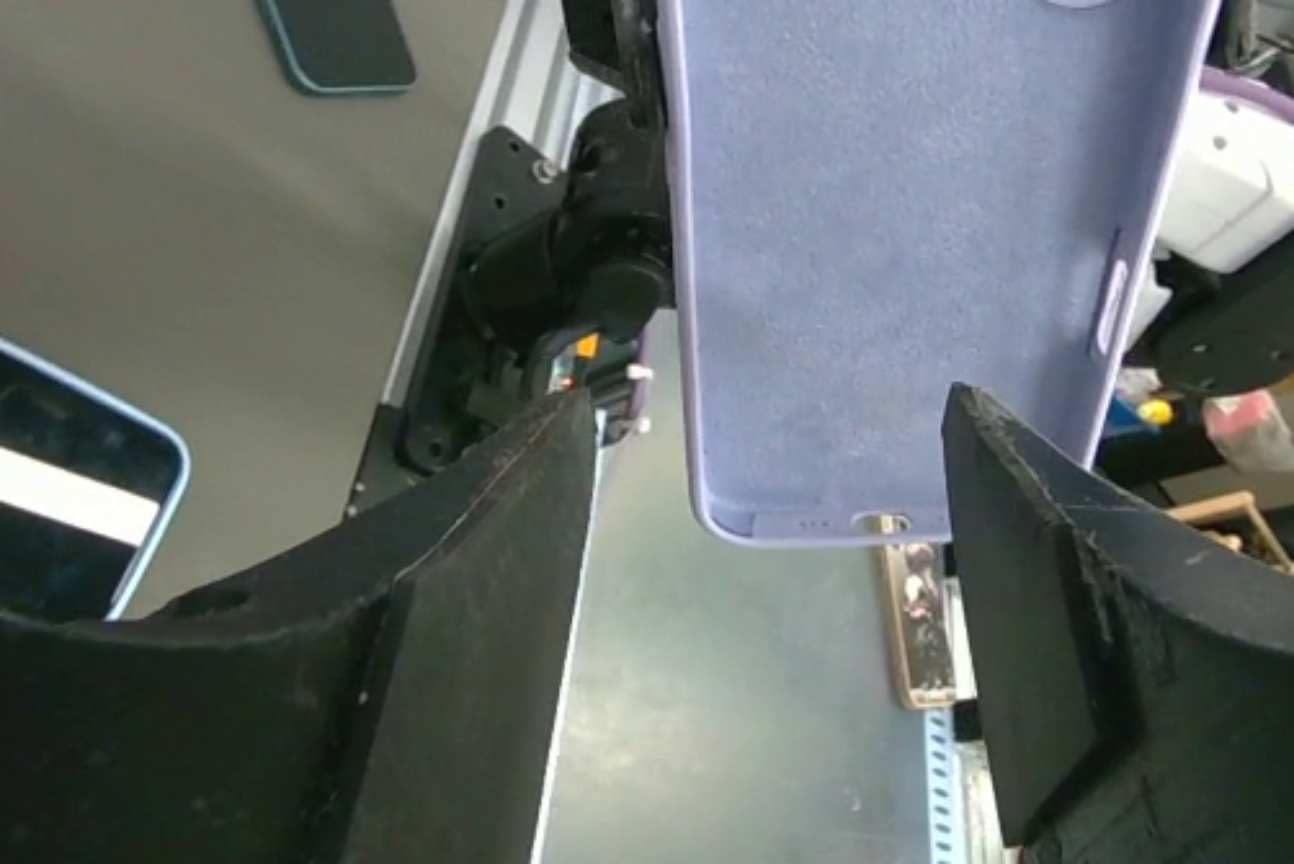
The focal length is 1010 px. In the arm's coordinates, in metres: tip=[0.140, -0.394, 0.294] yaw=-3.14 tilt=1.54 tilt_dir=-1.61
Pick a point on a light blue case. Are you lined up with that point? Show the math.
Light blue case: pixel (926, 119)
Going straight down, the gripper lands at: (10, 707)
Error right in the image ≈ -0.006 m, ignoring height (the point only appears right of the landing spot because of the viewpoint)
Error up in the image ≈ 0.035 m
Image right, in the arm's axes = (cos(yaw), sin(yaw)) = (cos(-3.14), sin(-3.14)) = (-1.000, -0.002)
Image up, in the arm's axes = (-sin(yaw), cos(yaw)) = (0.002, -1.000)
Move = error right × image right + error up × image up = -0.006 × (-1.000, -0.002) + 0.035 × (0.002, -1.000) = (0.006, -0.035) m
New position = tip + move = (0.140, -0.394) + (0.006, -0.035) = (0.146, -0.429) m
Distance to move = √(0.006² + (-0.035)²) = 0.036 m
Lined up (within 0.02 m)? 0.036 ≥ 0.02, so no
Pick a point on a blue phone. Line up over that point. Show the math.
Blue phone: pixel (50, 481)
Going straight down, the gripper lands at: (10, 707)
Error right in the image ≈ -0.019 m, ignoring height (the point only appears right of the landing spot because of the viewpoint)
Error up in the image ≈ 0.061 m
Image right, in the arm's axes = (cos(yaw), sin(yaw)) = (cos(-3.14), sin(-3.14)) = (-1.000, -0.002)
Image up, in the arm's axes = (-sin(yaw), cos(yaw)) = (0.002, -1.000)
Move = error right × image right + error up × image up = -0.019 × (-1.000, -0.002) + 0.061 × (0.002, -1.000) = (0.019, -0.061) m
New position = tip + move = (0.140, -0.394) + (0.019, -0.061) = (0.159, -0.455) m
Distance to move = √(0.019² + (-0.061)²) = 0.064 m
Lined up before the move (within 0.02 m)? 0.064 ≥ 0.02, so no
